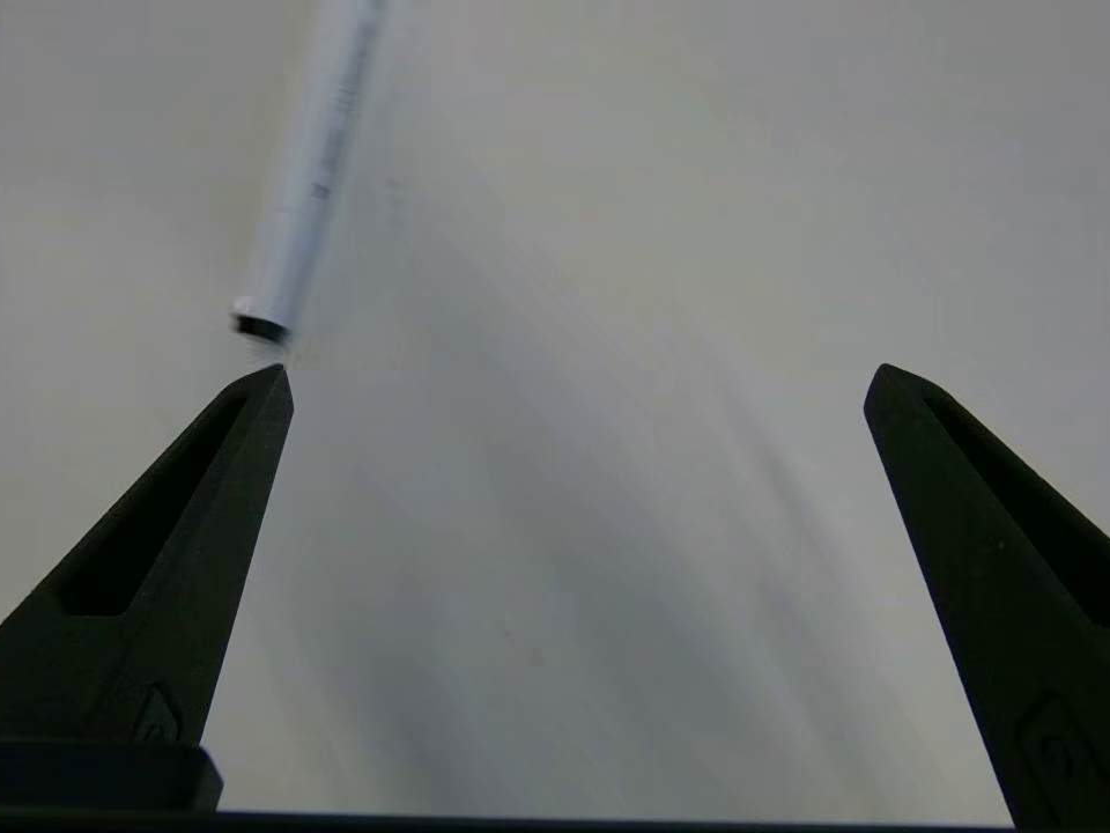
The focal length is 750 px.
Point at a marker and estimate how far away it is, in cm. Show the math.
Pixel: (309, 197)
Edges: (280, 158), (341, 175)
Size in the image = √((341 − 280)² + (175 − 158)²) = 63 px
Actual size ≈ 2.1 cm
Distance from the camera = focal length × actual size / size in the image = 750 × 2.1 / 63 = 25.0 cm
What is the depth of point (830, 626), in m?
0.201
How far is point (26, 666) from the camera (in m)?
0.071
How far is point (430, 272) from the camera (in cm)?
23.1
